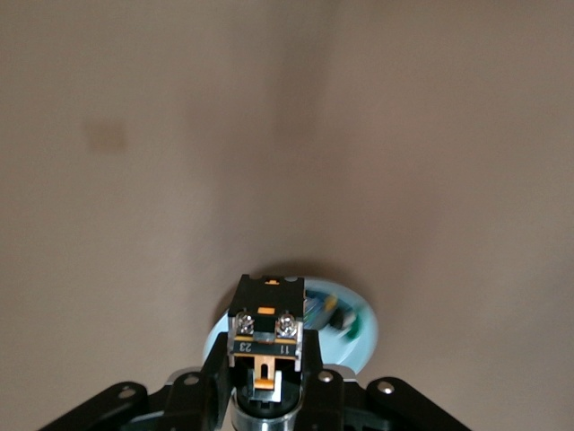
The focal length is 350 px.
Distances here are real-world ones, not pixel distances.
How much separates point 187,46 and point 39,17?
0.095 metres

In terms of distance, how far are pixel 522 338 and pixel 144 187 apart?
0.501 m

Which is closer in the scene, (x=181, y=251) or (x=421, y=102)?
(x=421, y=102)

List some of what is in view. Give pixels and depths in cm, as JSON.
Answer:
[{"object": "orange switch", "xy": [265, 334], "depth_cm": 12.8}, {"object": "blue plate", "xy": [364, 336], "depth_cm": 39.4}]

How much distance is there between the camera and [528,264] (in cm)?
39.8

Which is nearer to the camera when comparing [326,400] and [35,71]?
[326,400]

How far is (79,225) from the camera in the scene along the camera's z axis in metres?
0.300

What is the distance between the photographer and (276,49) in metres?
0.258

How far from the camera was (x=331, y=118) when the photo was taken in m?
0.288

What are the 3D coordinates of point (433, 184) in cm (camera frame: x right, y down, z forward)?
(13.7, -3.3, 33.1)

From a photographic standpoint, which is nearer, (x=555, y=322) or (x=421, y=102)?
(x=421, y=102)

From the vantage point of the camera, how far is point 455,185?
1.098 ft

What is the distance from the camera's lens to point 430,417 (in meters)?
0.094

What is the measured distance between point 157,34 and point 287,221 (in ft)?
0.594

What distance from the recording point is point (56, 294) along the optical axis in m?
0.329

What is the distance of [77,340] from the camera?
1.173 ft

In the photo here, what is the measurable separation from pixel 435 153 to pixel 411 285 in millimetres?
151

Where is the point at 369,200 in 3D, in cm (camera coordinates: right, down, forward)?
(7.5, -1.8, 32.9)
